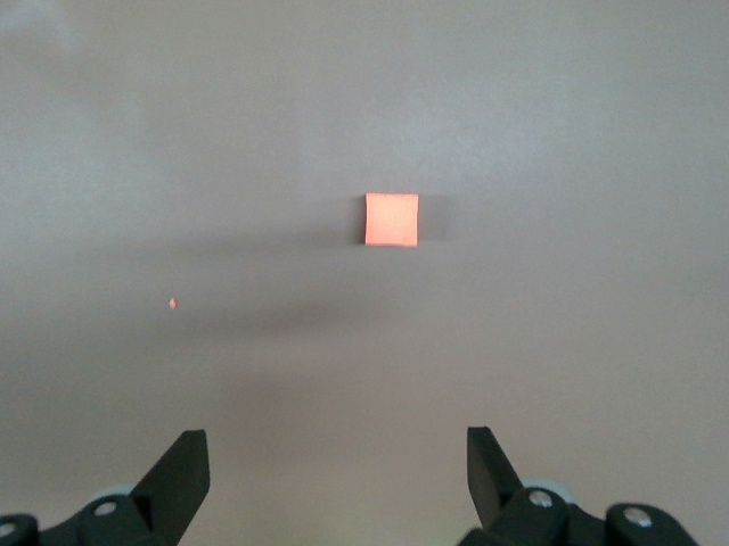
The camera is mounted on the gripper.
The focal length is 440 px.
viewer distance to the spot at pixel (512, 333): 60.0 cm
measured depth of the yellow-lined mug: no yellow-lined mug visible
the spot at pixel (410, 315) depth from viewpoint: 60.0 cm
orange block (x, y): (392, 220)
